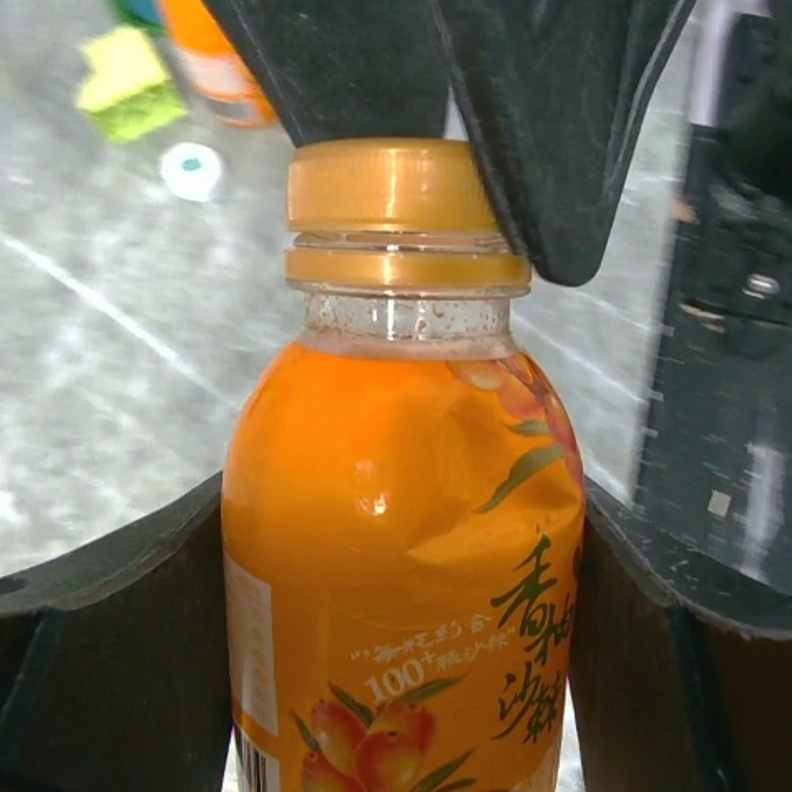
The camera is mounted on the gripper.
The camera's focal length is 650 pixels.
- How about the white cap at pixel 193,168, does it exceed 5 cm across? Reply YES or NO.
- NO
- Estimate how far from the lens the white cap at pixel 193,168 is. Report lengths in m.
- 0.365 m
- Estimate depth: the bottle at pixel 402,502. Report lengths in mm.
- 87 mm
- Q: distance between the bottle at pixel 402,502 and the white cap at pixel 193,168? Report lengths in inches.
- 13.4 in
